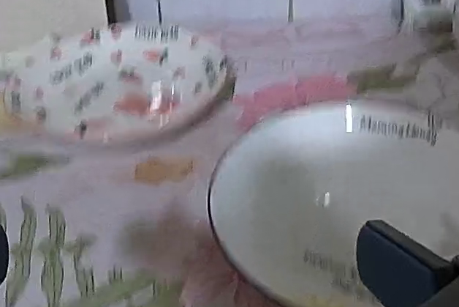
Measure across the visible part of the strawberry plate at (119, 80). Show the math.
Physical size ≈ 19.8 cm
Edges: (10, 110), (227, 61)
Apparent size = √((227 - 10)² + (110 - 61)²) = 222 px
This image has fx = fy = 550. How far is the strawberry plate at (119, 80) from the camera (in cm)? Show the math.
Depth = focal length × physical size / apparent size = 550 × 19.8 / 222 = 49.1 cm
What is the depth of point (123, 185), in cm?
40.6
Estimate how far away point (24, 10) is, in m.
0.574
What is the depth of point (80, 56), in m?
0.556
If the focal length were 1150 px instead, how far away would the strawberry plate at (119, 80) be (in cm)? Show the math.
Depth = focal length × physical size / apparent size = 1150 × 19.8 / 222 = 102.6 cm
